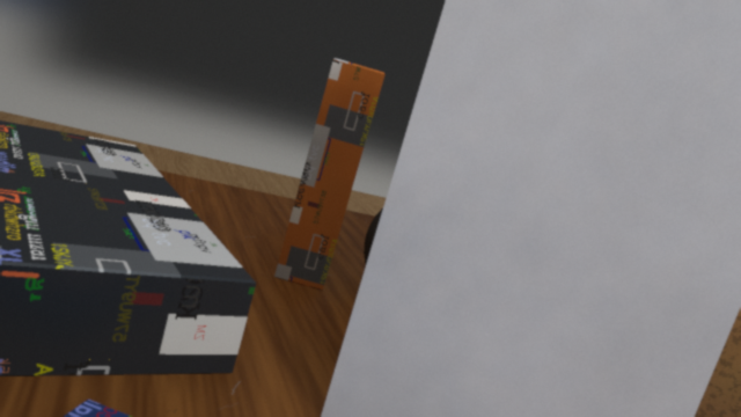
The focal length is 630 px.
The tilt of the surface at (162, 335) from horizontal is 90°.
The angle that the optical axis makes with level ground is 11°.
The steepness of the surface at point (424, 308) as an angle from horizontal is 90°.
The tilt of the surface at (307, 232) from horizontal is 90°.
